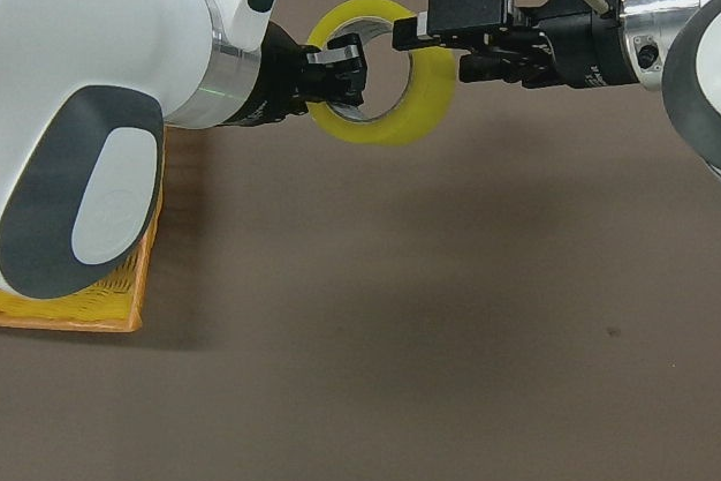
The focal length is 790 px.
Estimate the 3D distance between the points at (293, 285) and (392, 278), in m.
0.106
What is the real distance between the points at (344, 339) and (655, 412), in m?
0.338
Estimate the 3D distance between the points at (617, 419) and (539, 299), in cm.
14.9
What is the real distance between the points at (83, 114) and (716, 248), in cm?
66.5
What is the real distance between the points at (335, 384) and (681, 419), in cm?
36.6
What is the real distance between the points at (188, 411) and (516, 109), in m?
0.471
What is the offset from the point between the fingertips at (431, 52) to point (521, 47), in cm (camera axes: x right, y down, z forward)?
6.5, 0.5, -6.3
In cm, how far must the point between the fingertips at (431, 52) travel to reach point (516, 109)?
26.3
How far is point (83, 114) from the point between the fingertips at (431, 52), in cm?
29.3
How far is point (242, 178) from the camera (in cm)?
85.0
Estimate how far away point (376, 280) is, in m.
0.842
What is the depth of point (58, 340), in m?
0.824
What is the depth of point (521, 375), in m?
0.836
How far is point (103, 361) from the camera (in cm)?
82.1
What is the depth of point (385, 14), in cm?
59.4
